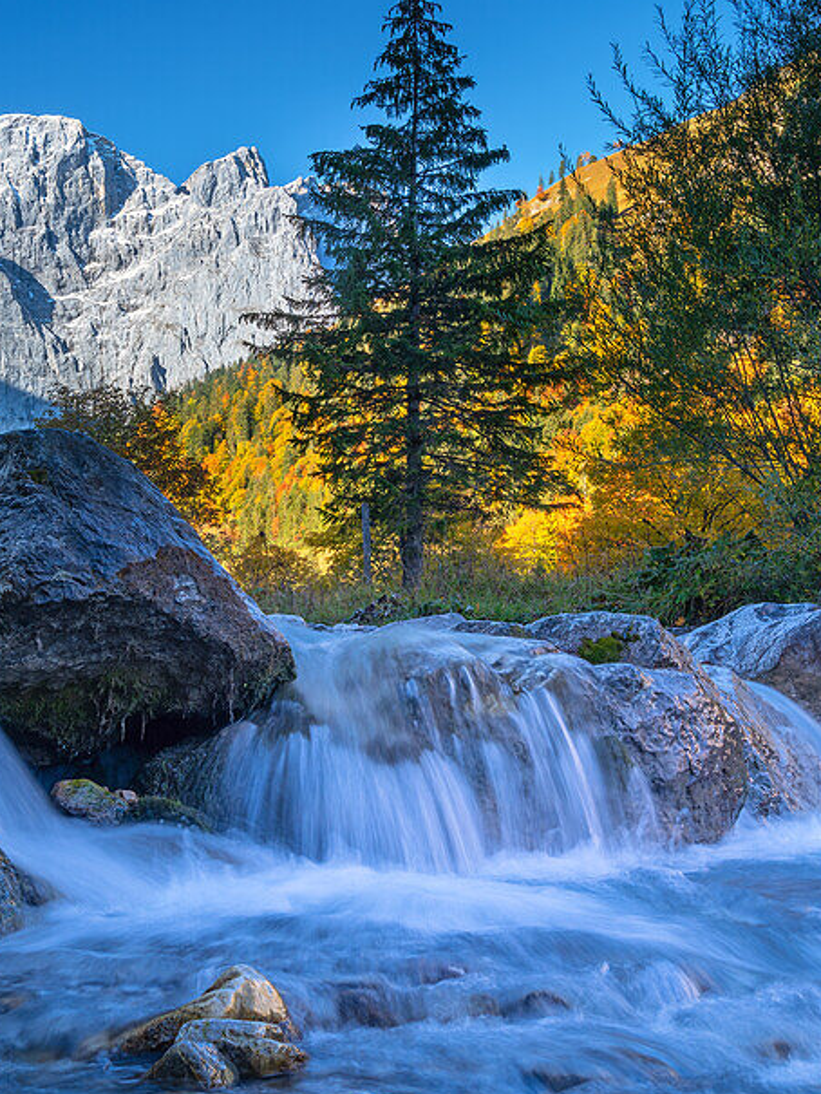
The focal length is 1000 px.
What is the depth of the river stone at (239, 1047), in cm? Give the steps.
Endpoints: (176, 1043), (304, 1051)
Physical span ≈ 37.6 cm
Span in the image = √((304 - 176)² + (1051 - 1043)²) = 128 px
Depth = focal length × physical span / span in the image = 1000 × 37.6 / 128 = 293.8 cm
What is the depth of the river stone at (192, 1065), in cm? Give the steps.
Endpoints: (150, 1067), (239, 1077)
Physical span ≈ 25.2 cm
Span in the image = √((239 - 150)² + (1077 - 1067)²) = 90 px
Depth = focal length × physical span / span in the image = 1000 × 25.2 / 90 = 280.0 cm
